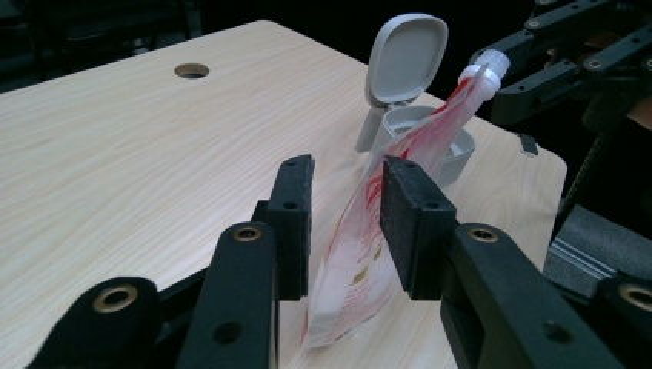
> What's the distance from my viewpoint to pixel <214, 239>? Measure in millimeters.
302 millimeters.
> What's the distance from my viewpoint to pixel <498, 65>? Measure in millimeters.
171 millimeters.
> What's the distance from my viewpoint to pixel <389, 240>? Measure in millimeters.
103 millimeters.
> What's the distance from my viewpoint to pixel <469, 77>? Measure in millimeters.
165 millimeters.
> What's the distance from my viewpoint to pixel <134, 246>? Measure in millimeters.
284 millimeters.
